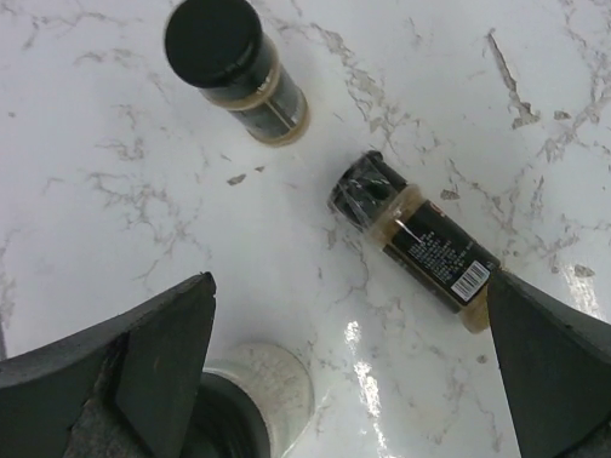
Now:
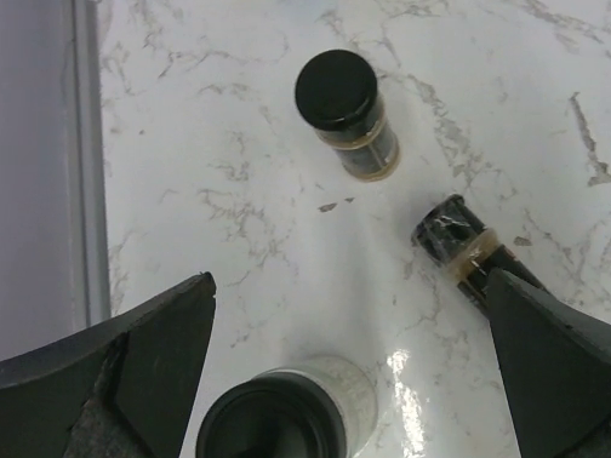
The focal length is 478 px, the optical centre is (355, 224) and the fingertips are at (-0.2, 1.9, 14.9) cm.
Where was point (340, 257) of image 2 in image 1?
[256, 233]
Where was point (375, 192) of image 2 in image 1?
[287, 157]
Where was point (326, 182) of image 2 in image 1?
[232, 151]
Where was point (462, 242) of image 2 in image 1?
[382, 202]
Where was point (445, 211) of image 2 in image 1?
[361, 170]
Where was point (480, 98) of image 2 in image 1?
[392, 44]
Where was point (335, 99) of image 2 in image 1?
[212, 50]
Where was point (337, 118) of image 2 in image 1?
[217, 71]
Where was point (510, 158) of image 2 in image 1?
[429, 106]
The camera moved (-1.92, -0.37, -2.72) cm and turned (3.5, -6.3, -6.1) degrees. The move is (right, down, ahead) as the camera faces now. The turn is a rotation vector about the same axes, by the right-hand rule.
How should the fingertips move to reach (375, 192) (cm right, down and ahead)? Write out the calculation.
Match in image 1: (287, 157)
Lens distortion: small
Without the rotation = (287, 157) rotated by (-3.5, 6.3, 6.1) degrees = (346, 183)
Parallax in x = 346 − 375 = -29 px
Pixels from centre = 346 − 355 = -9 px
Depth = (focal length × move right − pixels from centre × move ahead) ÷ parallax = (478 × (-1.92) − (-9) × (-2.72)) ÷ (-29) = (-917.76 − 24.48) ÷ (-29) = -942.24 ÷ (-29) = 32.5 cm
Right of the camera = (x − centre x) × depth ÷ focal length = (375 − 355) × 32.5 ÷ 478 = 1.4 cm
Down from the camera = (y − centre y) × depth ÷ focal length = (192 − 224) × 32.5 ÷ 478 = -2.2 cm
Offset = (right, down, depth) − fingertips = (1.4, -2.2, 32.5) − (-0.2, 1.9, 14.9) = (1.6, -4.1, 17.6) cm
Is that point where the fingertips would close? no
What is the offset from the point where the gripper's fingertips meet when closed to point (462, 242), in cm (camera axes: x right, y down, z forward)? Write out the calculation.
Match in image 1: (382, 202)
Lens distortion: small
Without the rotation = (382, 202) rotated by (-3.5, 6.3, 6.1) degrees = (436, 237)
Parallax in x = 436 − 462 = -26 px
Pixels from centre = 436 − 355 = 81 px
Depth = (focal length × move right − pixels from centre × move ahead) ÷ parallax = (478 × (-1.92) − 81 × (-2.72)) ÷ (-26) = (-917.76 − (-220.32)) ÷ (-26) = -697.44 ÷ (-26) = 26.8 cm
Right of the camera = (x − centre x) × depth ÷ focal length = (462 − 355) × 26.8 ÷ 478 = 6.0 cm
Down from the camera = (y − centre y) × depth ÷ focal length = (242 − 224) × 26.8 ÷ 478 = 1.0 cm
Offset = (right, down, depth) − fingertips = (6.0, 1.0, 26.8) − (-0.2, 1.9, 14.9) = (6.2, -0.9, 11.9) cm
Is that point where the fingertips would close? no
